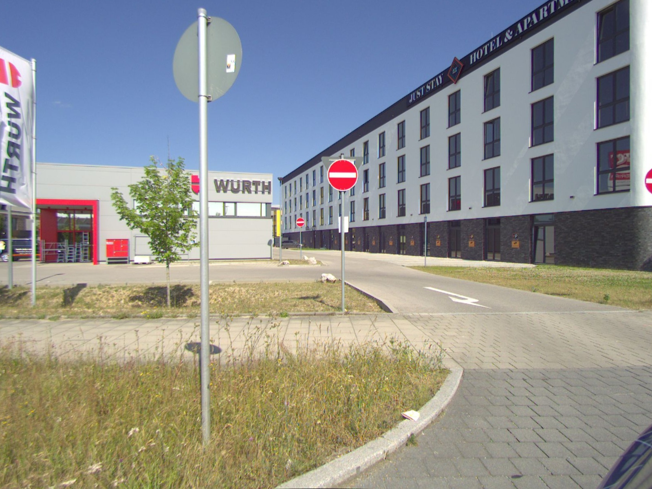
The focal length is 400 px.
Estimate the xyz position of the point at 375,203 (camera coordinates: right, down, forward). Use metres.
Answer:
(5.40, -4.36, 44.30)

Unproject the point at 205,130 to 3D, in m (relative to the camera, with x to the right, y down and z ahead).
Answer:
(-0.85, -0.77, 2.84)

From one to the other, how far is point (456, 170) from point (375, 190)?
1412cm

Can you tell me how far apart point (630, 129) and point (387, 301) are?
698 inches

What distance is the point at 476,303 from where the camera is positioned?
28.1ft

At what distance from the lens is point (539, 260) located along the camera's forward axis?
24.1m

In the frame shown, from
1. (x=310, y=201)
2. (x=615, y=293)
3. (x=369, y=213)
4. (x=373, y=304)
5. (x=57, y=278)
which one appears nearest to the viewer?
(x=373, y=304)

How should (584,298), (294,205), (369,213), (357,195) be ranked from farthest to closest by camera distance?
(294,205)
(357,195)
(369,213)
(584,298)

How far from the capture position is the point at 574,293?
34.2 feet

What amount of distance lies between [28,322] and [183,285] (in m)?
9.13

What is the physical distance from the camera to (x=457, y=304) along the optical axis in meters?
8.49

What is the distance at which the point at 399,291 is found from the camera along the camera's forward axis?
1104cm

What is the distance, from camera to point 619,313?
730 centimetres

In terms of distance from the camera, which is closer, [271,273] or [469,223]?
[271,273]

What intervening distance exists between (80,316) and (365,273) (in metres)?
14.1

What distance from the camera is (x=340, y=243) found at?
5543 centimetres

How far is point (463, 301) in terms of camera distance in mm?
8837

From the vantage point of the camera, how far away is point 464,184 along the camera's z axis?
30.0 meters

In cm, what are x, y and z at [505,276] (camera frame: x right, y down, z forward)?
(675, 115, 1522)

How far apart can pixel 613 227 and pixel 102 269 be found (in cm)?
2697

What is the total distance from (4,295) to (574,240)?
26.2 meters

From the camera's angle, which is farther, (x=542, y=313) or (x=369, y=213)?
(x=369, y=213)

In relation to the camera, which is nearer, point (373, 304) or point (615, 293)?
point (373, 304)
